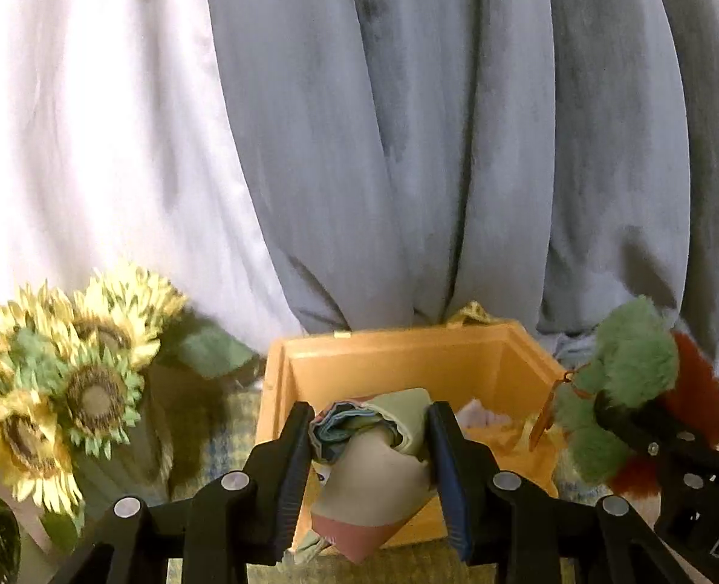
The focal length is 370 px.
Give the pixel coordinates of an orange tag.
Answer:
(547,415)

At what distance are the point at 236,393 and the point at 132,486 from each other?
20.9cm

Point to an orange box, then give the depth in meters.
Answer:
(405, 355), 0.420 meters

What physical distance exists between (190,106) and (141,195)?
0.375 ft

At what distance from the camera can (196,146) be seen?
357 mm

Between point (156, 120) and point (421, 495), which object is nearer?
point (421, 495)

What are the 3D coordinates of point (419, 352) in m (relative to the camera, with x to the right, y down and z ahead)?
(0.069, 0.070, 0.421)

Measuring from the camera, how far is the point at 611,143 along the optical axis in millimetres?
329

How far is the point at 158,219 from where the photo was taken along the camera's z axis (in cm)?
32.6

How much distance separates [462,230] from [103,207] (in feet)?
1.303

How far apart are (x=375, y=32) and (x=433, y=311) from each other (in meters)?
0.315

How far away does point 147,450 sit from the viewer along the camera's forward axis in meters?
0.276

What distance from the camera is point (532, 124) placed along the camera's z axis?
1.050 ft

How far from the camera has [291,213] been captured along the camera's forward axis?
0.368 m

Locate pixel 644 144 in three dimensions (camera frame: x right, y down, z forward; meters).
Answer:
(0.315, -0.173, 0.300)

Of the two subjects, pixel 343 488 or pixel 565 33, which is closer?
pixel 343 488

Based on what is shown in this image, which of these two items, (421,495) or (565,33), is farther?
(565,33)

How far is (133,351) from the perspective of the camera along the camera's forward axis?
23.5 cm

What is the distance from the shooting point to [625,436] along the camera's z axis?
0.103 metres
